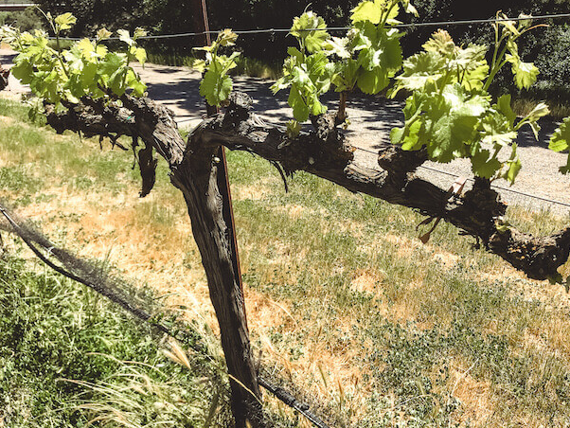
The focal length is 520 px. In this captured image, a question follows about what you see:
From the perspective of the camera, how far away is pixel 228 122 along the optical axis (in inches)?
90.6

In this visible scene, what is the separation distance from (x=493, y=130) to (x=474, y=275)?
4583 mm

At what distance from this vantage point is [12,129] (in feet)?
35.8

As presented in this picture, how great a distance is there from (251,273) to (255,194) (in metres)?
2.52

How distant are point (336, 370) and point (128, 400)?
167 centimetres

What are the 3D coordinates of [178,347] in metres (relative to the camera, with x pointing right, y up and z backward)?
(-0.69, -0.86, -3.42)

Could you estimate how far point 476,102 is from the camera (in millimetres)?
1421

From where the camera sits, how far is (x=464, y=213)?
5.44ft

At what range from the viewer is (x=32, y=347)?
4.18 meters

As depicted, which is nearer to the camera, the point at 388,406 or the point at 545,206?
the point at 388,406

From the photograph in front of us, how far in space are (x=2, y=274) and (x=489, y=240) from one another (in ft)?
15.7

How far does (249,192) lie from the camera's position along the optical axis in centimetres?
805

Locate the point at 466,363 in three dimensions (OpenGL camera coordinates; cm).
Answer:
(149, -123, -431)

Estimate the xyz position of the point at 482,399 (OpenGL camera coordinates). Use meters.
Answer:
(1.51, -1.41, -3.99)

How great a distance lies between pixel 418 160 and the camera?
169 centimetres

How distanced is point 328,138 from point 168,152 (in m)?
1.15

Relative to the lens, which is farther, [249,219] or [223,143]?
[249,219]

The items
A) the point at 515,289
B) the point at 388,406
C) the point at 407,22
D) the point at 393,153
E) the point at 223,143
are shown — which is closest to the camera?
the point at 393,153

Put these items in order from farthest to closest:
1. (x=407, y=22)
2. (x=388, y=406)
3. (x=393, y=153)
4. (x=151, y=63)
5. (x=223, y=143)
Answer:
(x=151, y=63) > (x=407, y=22) > (x=388, y=406) > (x=223, y=143) > (x=393, y=153)

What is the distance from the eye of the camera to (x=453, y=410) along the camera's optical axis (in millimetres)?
3781

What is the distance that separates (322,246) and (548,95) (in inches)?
480

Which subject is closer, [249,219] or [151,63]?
[249,219]

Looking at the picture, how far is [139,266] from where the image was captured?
5734 mm
